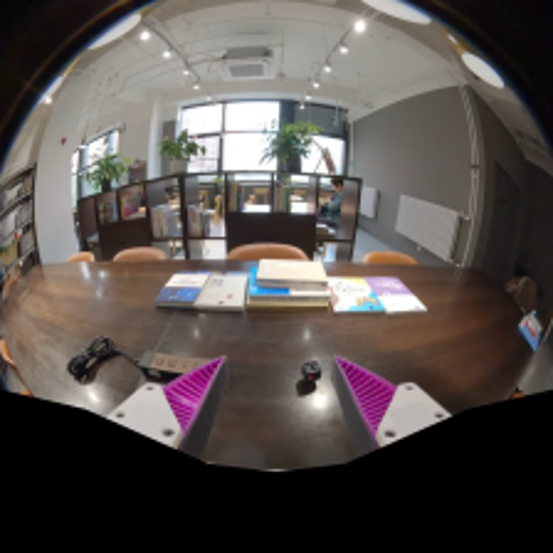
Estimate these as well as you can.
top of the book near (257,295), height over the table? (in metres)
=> Its top is 0.052 meters up.
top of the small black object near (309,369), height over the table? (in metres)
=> It reaches 0.049 meters.
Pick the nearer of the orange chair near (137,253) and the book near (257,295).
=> The book is the nearer one.
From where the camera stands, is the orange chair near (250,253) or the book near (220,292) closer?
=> Closer: the book
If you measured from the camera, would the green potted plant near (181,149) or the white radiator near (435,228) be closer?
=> I'd say the green potted plant.
